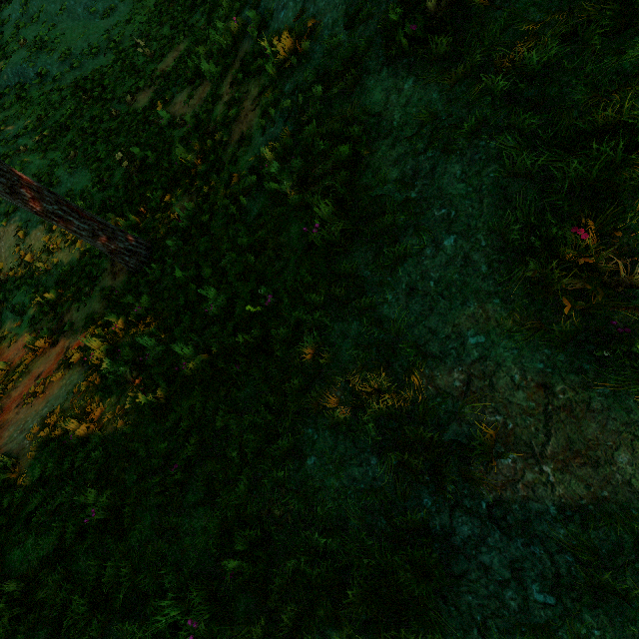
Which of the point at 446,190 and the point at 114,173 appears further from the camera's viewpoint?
the point at 114,173

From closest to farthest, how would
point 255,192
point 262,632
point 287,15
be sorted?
point 262,632 < point 255,192 < point 287,15

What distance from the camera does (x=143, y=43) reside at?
43.3ft

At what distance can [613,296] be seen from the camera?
89.6 inches

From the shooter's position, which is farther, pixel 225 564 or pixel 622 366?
pixel 225 564

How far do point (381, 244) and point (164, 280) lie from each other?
5340mm

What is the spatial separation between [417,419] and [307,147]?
3840 mm

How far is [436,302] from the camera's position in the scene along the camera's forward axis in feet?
9.78

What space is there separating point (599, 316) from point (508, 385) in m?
0.79

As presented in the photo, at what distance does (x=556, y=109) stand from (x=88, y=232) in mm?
8333

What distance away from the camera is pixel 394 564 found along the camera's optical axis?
8.93 feet

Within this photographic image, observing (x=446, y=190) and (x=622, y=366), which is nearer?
(x=622, y=366)

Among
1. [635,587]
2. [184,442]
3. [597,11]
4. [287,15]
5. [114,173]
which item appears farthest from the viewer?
[114,173]

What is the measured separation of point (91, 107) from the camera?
1328 cm

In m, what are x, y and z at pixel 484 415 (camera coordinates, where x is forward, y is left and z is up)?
(2.63, -1.36, -0.79)

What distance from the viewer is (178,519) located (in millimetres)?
3771

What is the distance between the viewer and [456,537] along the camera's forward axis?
262 centimetres

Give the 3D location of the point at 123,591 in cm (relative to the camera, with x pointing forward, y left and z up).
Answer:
(352, 216, -299)

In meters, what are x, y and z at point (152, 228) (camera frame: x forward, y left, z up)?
(8.47, 4.43, 2.42)

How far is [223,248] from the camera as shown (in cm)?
545

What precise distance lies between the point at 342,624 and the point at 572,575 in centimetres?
185

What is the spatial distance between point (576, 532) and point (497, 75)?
366 cm

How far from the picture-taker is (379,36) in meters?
3.83
